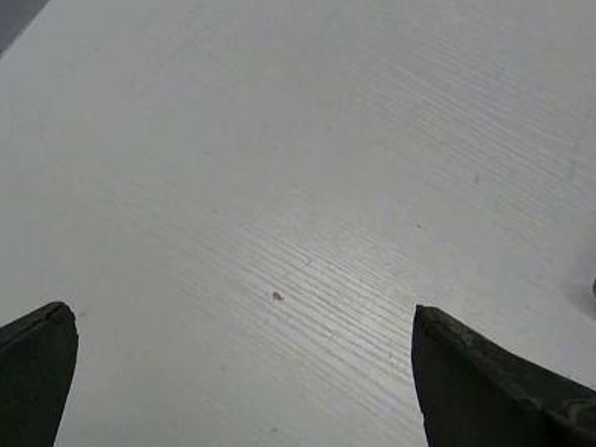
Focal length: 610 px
Point 468,139 lies at roughly 0.416 m from the camera.
The estimated depth of point 544,235 from the camera is 0.398 m.
Of point 458,22 and point 334,301, the more distant from the viewpoint is point 458,22.
